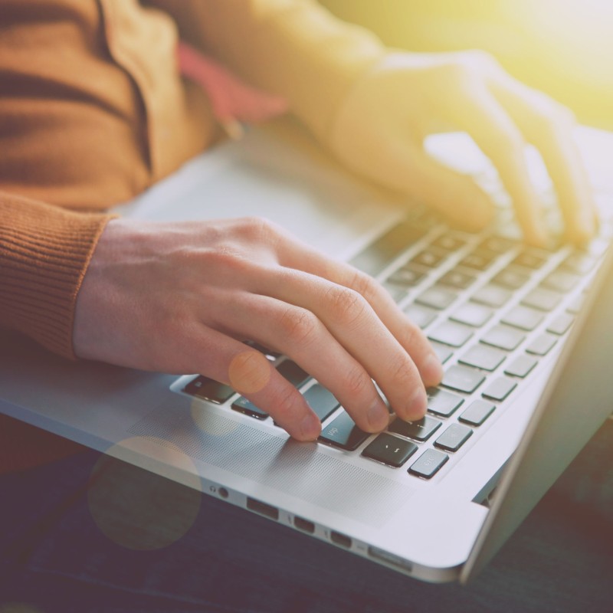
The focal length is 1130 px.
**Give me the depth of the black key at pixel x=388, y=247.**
681 mm, roughly.

